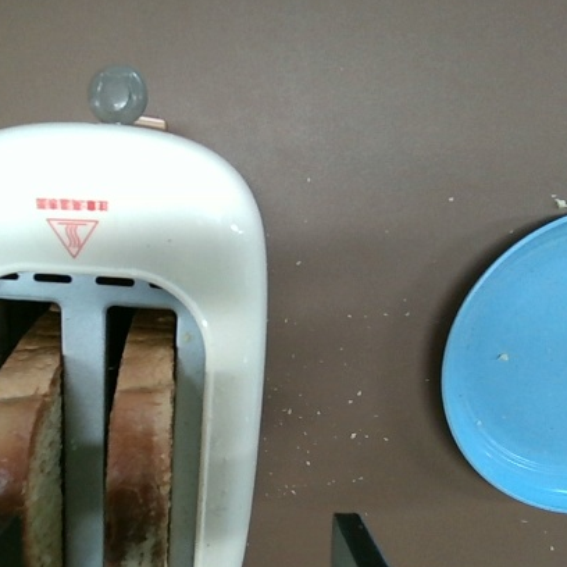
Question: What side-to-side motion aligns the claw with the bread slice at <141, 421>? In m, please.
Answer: Left: 0.011 metres.

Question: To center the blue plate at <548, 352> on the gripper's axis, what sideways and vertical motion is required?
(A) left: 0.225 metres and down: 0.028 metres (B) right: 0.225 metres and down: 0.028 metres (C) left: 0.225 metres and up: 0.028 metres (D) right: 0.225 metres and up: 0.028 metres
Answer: D

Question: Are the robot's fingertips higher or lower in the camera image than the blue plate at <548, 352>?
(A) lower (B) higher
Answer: A

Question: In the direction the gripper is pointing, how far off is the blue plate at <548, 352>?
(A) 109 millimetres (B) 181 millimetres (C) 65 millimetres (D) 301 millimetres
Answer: B

